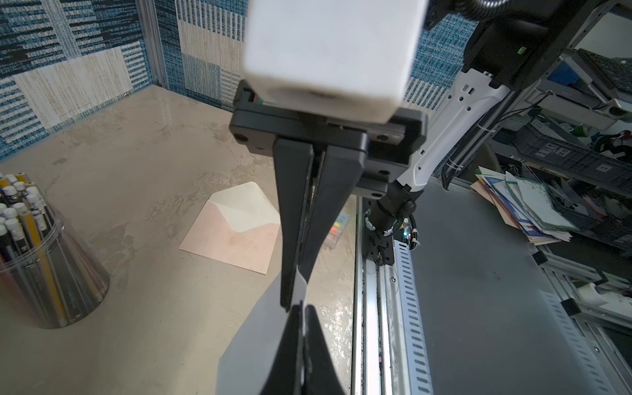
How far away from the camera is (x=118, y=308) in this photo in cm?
31.7

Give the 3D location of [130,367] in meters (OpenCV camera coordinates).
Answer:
(-0.219, 0.211, 0.281)

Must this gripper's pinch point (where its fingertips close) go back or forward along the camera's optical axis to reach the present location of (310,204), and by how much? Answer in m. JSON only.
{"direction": "forward", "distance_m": 0.025}

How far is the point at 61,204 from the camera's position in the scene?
0.394 meters

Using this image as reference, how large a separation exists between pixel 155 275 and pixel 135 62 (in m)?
0.642

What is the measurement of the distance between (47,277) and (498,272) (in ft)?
2.690

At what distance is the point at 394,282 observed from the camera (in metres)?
0.456

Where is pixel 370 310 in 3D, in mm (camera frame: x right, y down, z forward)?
(124, 208, 409)

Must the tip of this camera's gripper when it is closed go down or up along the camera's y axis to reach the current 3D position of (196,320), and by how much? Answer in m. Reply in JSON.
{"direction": "down", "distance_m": 0.130}

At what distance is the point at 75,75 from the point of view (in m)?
0.529

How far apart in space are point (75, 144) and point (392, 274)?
739 millimetres

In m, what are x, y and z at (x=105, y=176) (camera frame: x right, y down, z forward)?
(-0.406, -0.027, 0.454)

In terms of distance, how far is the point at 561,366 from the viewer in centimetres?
42.2

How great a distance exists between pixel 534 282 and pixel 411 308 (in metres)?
0.380

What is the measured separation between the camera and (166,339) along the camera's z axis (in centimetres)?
30.8

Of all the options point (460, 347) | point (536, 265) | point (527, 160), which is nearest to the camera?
point (460, 347)

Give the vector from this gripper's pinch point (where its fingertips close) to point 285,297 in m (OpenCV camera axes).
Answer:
(-0.008, 0.001, 0.021)

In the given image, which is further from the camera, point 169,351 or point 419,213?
point 419,213

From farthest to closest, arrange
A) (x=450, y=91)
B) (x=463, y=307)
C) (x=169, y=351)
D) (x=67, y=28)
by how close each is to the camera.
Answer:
(x=67, y=28) → (x=463, y=307) → (x=450, y=91) → (x=169, y=351)

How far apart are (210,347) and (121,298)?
5.85 inches

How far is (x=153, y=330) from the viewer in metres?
0.310

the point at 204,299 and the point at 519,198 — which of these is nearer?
the point at 204,299

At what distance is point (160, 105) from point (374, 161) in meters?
0.740

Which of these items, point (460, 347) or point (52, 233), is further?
point (460, 347)

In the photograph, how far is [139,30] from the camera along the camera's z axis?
0.650 m

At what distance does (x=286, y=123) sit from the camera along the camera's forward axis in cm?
11.0

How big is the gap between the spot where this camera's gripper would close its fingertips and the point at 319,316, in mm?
322
